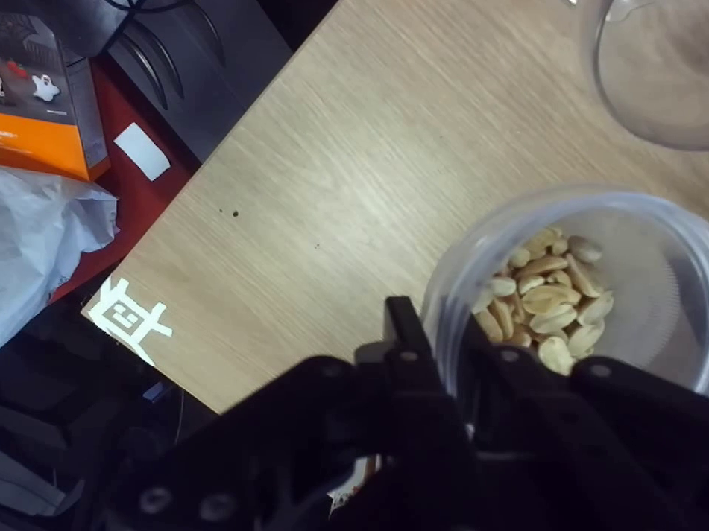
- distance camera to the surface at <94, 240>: 79.3 cm
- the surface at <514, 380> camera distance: 11.9 cm
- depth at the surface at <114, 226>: 83.9 cm
